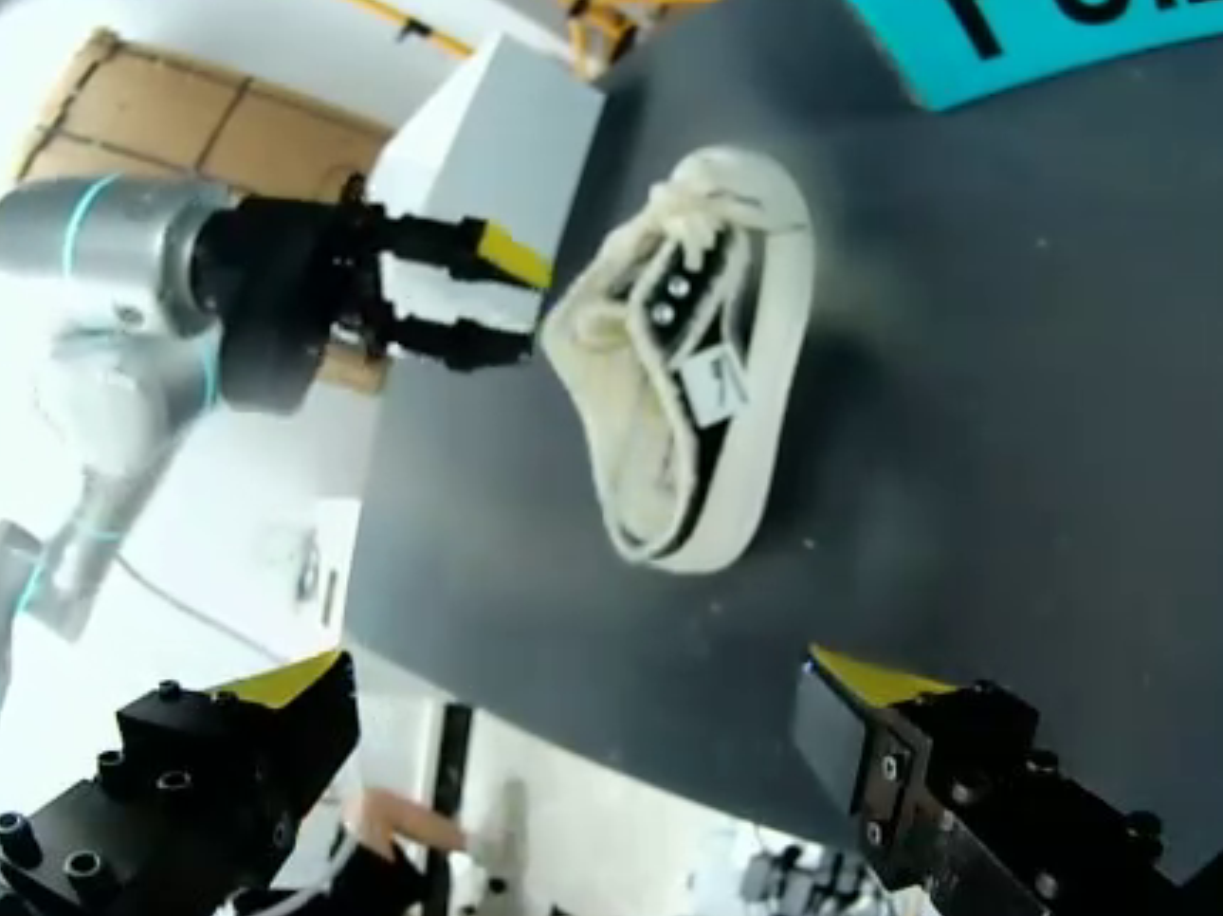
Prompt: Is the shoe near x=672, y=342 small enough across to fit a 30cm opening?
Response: Yes

